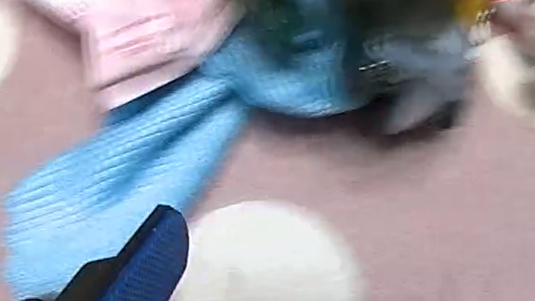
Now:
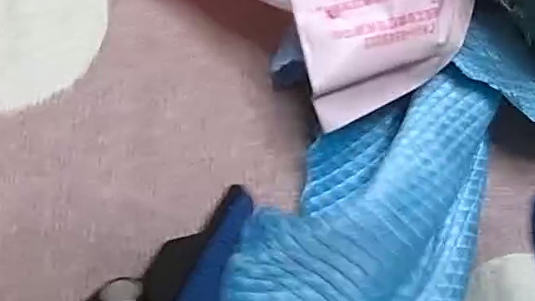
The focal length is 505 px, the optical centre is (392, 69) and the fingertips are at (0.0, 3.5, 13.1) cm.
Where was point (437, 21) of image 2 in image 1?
[171, 37]
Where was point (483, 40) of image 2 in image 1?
[240, 43]
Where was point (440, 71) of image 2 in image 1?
[193, 69]
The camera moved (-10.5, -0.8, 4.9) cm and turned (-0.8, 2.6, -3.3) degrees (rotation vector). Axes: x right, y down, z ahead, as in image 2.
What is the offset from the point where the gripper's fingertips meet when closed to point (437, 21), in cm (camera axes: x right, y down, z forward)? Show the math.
Match in image 1: (171, 37)
Lens distortion: large, but it mostly cancels out here
Corrected for the turn = (171, 37) rotated by (0.8, -2.6, 3.3) degrees = (145, 16)
Disparity in x = 145 - 437 = -292 px
Pixels from centre = 145 - 392 = -247 px
Depth = (focal length * move right - pixels from centre * move ahead) / disparity = (505 * (-10.5) - (-247) * 4.9) / (-292) = (-5302.5 - (-1210.3)) / (-292) = -4092.2 / (-292) = 14.0 cm
Right of the camera = (x - centre x) * depth / focal length = (437 - 392) * 14.0 / 505 = 1.2 cm
Down from the camera = (y - centre y) * depth / focal length = (21 - 69) * 14.0 / 505 = -1.3 cm
From the fingertips = (right, down, depth) - fingertips = (1.2, -1.3, 14.0) - (0.0, 3.5, 13.1) = (1.2, -4.8, 0.9) cm
Between the fingers? no
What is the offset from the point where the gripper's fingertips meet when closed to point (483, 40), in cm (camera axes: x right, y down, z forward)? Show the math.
Match in image 1: (240, 43)
Lens distortion: small
Corrected for the turn = (240, 43) rotated by (0.8, -2.6, 3.3) degrees = (216, 26)
Disparity in x = 216 - 483 = -267 px
Pixels from centre = 216 - 392 = -176 px
Depth = (focal length * move right - pixels from centre * move ahead) / disparity = (505 * (-10.5) - (-176) * 4.9) / (-267) = (-5302.5 - (-862.4)) / (-267) = -4440.1 / (-267) = 16.6 cm
Right of the camera = (x - centre x) * depth / focal length = (483 - 392) * 16.6 / 505 = 3.0 cm
Down from the camera = (y - centre y) * depth / focal length = (40 - 69) * 16.6 / 505 = -1.0 cm
From the fingertips = (right, down, depth) - fingertips = (3.0, -1.0, 16.6) - (0.0, 3.5, 13.1) = (3.0, -4.5, 3.5) cm
Between the fingers? no
